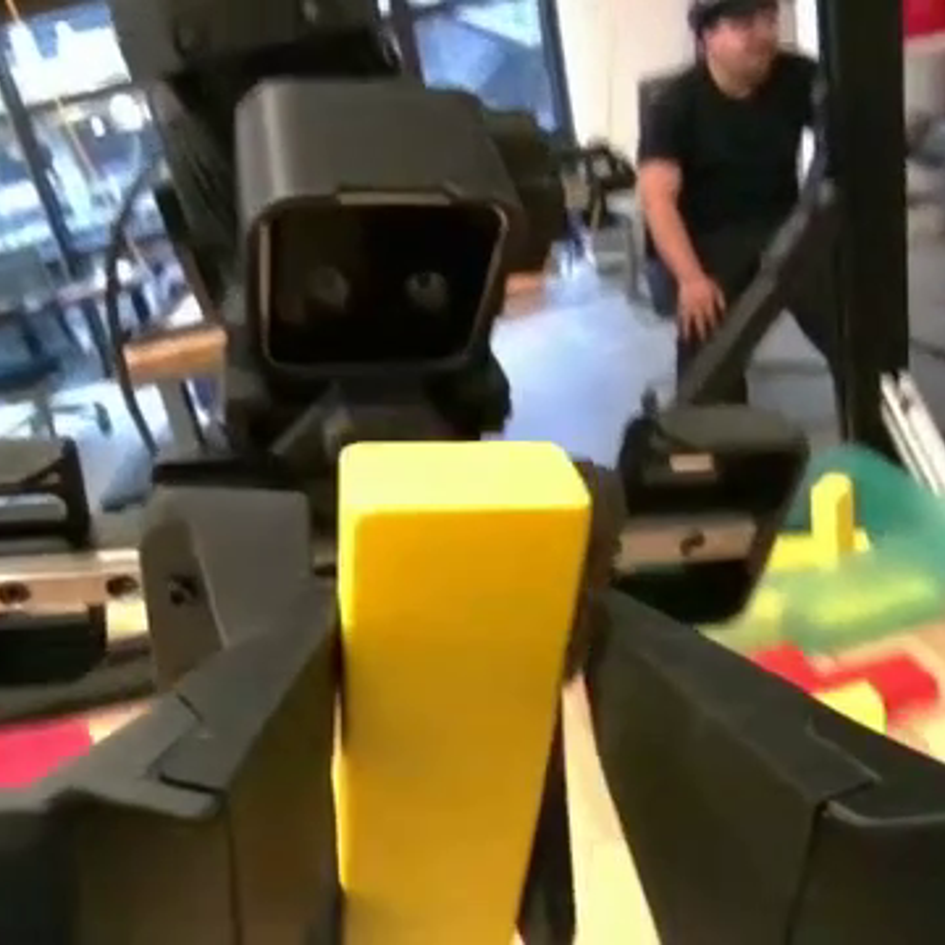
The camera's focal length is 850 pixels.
| hand move to the yellow block near 463,521 | Left by 0.2 cm / up by 2.1 cm / back by 1.3 cm |
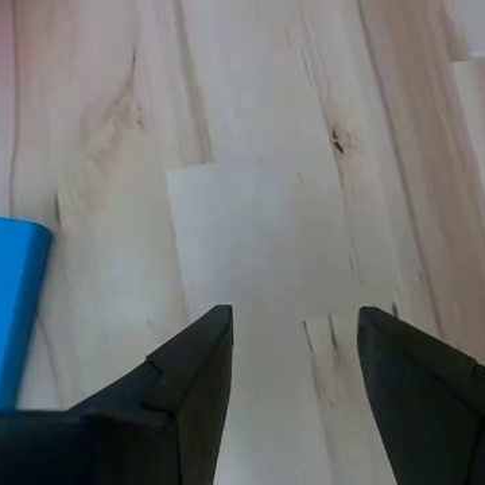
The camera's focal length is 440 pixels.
| hand move to the blue block near 7,243 | Left by 10.0 cm / up by 0.3 cm / forward by 5.0 cm |
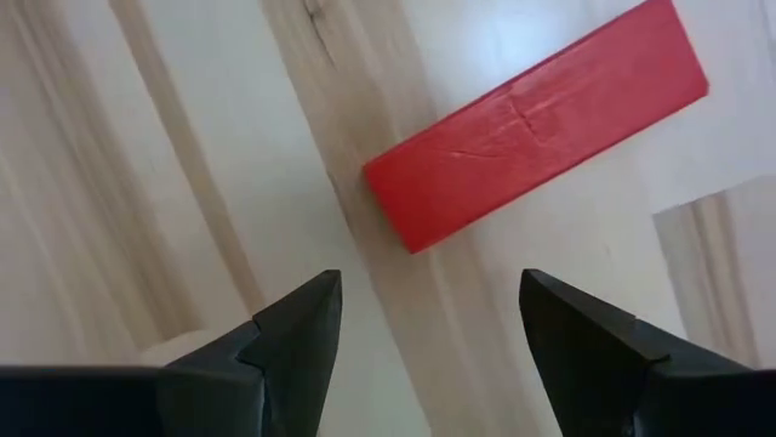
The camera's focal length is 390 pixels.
| hand move to the red block near 623,78 | Right by 4.8 cm / up by 5.5 cm / forward by 1.1 cm |
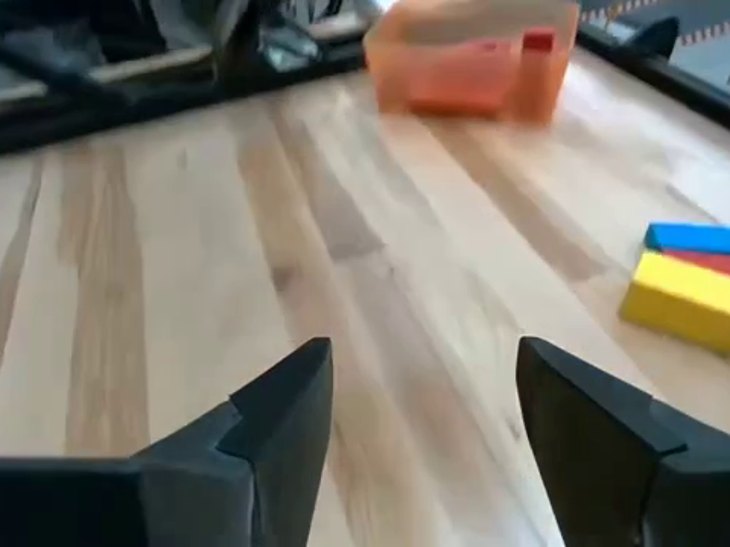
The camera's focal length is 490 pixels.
| hand move to the orange bin near 466,55 | Right by 6.7 cm / up by 8.7 cm / forward by 38.1 cm |
